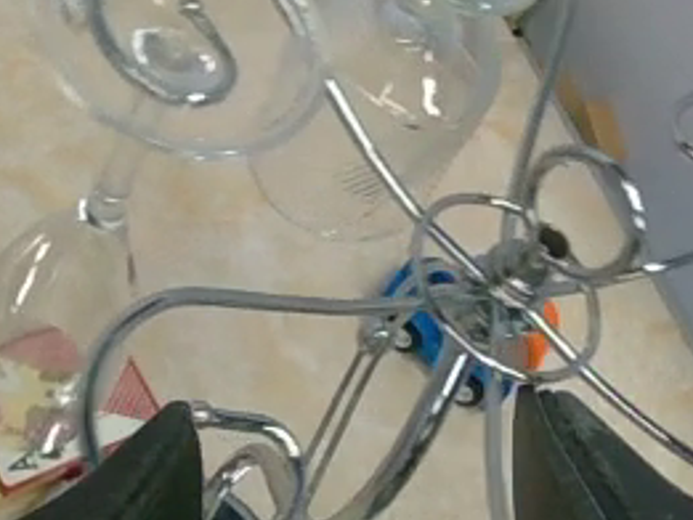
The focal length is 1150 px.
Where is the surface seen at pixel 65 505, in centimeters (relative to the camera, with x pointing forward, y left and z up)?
(10.7, 2.6, -2.3)

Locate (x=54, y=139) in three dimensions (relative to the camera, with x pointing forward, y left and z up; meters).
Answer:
(0.658, 0.166, 0.069)

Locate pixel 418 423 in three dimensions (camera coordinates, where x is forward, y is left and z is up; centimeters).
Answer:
(30.4, -1.9, -4.3)

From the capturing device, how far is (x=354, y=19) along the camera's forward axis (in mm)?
349

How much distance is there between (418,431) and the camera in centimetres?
30.5

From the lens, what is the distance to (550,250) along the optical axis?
28.8cm

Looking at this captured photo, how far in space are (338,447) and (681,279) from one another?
343 millimetres

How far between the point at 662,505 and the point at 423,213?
7.58 inches

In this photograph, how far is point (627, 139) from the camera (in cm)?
91.1

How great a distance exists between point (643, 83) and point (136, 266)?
45.0 cm

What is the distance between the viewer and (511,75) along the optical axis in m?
0.876

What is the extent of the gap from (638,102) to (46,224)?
1.595 ft

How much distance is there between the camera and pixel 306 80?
11.05 inches

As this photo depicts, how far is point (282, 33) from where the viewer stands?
0.284 m

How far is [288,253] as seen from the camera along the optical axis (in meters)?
0.688

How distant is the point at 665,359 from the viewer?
78.1 centimetres
